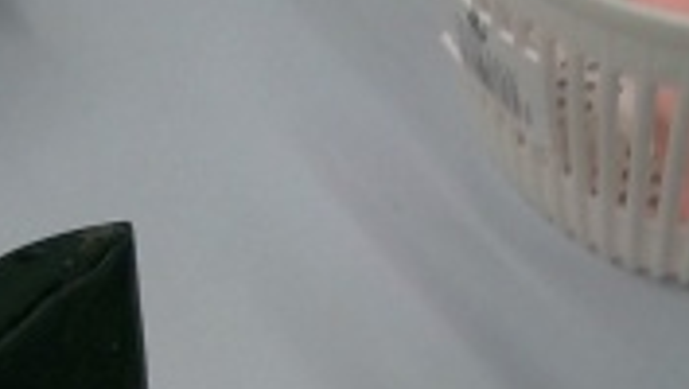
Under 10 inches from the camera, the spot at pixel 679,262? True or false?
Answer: True
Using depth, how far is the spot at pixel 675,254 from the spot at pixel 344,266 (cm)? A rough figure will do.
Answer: Around 9 centimetres
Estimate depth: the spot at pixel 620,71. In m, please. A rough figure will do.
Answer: Around 0.17 metres
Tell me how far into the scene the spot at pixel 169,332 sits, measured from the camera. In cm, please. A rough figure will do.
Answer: Around 25 centimetres
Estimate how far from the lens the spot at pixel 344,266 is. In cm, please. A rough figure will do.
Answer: Around 25 centimetres
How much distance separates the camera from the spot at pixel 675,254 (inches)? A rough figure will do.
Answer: Around 8 inches
